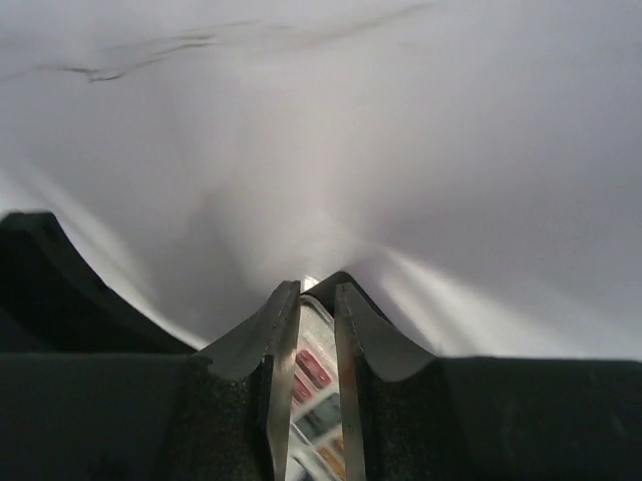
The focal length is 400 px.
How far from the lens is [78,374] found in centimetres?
3.2

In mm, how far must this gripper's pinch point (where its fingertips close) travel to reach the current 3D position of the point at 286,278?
48

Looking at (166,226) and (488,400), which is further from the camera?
(166,226)

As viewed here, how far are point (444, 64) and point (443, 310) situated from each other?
3.74 inches

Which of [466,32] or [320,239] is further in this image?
[320,239]

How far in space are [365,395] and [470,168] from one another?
103 millimetres

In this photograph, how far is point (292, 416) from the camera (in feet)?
0.54

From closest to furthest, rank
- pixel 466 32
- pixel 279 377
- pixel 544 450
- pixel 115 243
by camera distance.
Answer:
pixel 544 450, pixel 279 377, pixel 466 32, pixel 115 243

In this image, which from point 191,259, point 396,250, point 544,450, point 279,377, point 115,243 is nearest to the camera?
point 544,450

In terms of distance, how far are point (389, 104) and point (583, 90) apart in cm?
6.5

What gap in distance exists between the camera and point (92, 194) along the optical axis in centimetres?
25.2

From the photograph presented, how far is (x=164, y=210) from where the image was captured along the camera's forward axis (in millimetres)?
225

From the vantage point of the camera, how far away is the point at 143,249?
0.24 metres

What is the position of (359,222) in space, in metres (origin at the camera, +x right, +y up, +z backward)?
(0.015, 0.009, -0.171)

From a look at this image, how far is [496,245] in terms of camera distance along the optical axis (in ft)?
0.49

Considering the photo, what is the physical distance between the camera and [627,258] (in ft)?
0.43

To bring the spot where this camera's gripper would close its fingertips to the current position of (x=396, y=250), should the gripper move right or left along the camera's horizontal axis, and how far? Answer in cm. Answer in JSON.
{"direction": "right", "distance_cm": 3.6}

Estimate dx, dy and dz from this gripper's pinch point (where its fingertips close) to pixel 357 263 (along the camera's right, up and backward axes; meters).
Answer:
(0.021, 0.009, -0.027)

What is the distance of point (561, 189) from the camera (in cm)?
13.5

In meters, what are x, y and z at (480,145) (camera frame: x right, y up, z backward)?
(0.057, 0.036, -0.143)

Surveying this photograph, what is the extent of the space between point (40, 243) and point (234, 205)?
8.4cm

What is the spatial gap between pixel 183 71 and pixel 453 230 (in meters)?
0.15

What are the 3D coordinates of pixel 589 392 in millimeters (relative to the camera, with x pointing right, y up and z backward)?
(22, -12, -32)

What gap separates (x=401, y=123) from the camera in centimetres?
15.5

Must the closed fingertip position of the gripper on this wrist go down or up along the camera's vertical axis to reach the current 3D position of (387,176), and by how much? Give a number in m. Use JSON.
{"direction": "up", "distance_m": 0.045}

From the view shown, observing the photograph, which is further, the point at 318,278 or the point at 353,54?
the point at 318,278

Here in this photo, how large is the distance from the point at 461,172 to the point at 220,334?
0.509 ft
